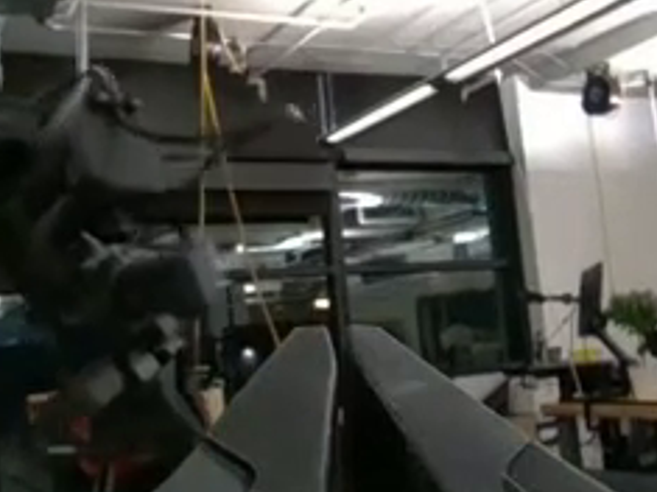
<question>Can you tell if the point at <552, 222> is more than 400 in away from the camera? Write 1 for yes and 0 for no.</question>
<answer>0</answer>
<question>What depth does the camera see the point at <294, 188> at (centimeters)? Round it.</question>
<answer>It's roughly 542 cm from the lens.</answer>
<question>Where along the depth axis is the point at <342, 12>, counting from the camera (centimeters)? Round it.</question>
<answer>Maybe 478 cm.</answer>
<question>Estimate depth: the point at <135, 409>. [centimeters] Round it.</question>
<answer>Roughly 52 cm from the viewpoint.</answer>
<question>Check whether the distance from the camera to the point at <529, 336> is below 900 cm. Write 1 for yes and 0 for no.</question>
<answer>1</answer>
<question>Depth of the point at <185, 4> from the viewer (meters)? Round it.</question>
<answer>That's 4.33 m.</answer>
